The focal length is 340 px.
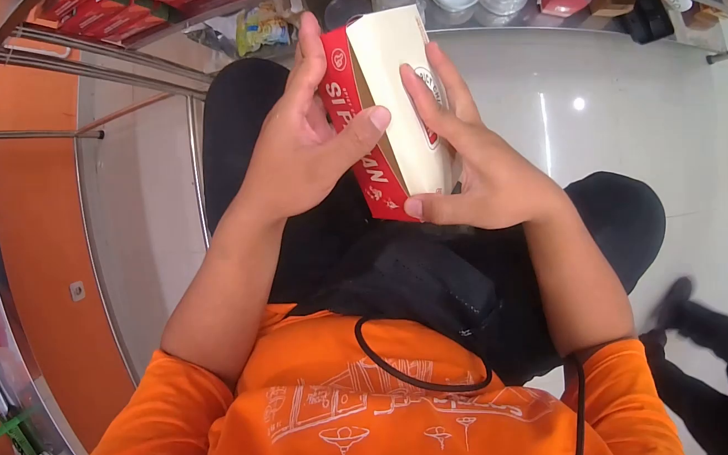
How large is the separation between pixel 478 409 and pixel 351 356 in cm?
12.5

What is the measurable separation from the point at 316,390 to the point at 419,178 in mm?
182

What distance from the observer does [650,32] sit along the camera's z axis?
0.66 m

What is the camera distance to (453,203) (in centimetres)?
26.3

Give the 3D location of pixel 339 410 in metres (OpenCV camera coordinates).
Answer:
(-0.016, 0.124, 0.207)

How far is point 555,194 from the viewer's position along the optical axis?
0.887 feet

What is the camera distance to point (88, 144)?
1.16m

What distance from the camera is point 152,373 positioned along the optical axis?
10.24 inches

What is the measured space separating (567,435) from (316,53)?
33.4 centimetres

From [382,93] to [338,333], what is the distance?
0.729ft

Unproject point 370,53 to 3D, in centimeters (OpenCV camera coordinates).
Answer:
(0.5, -12.2, 21.8)

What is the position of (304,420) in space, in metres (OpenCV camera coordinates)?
(-0.039, 0.127, 0.197)

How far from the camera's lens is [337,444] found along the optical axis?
0.19 m

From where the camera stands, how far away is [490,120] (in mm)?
1012

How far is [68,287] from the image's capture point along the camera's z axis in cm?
111.0

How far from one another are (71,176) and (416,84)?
1.51 m

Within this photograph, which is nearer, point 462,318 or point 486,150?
point 486,150

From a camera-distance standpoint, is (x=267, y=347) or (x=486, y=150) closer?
(x=486, y=150)

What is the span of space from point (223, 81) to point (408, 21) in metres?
0.33

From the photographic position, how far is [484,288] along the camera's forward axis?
0.36 metres
